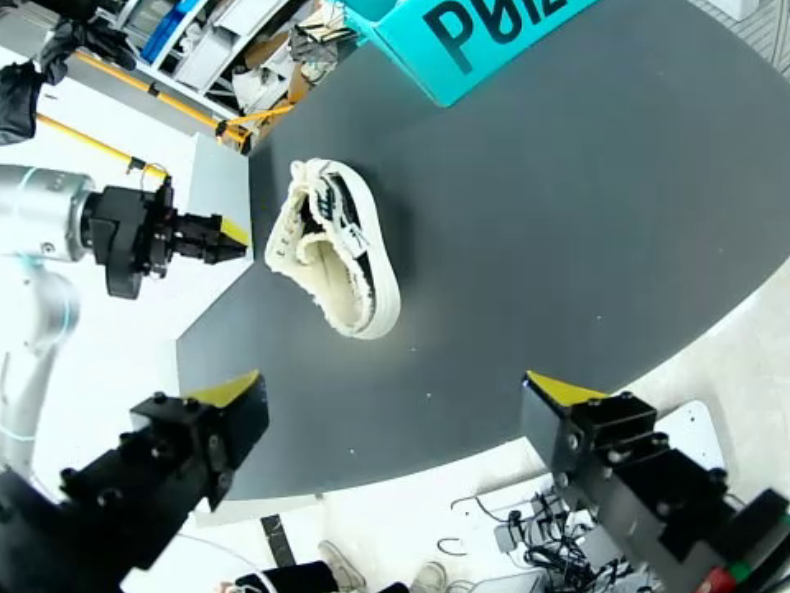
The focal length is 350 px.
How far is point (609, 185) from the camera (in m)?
0.28
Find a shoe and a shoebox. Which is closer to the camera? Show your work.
Shoe: pixel (328, 244), depth: about 37.9 cm
Shoebox: pixel (511, 5), depth: about 30.7 cm
Depths: 30.7 < 37.9
Closer: shoebox
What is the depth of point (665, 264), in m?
0.23
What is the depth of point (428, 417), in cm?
31.9
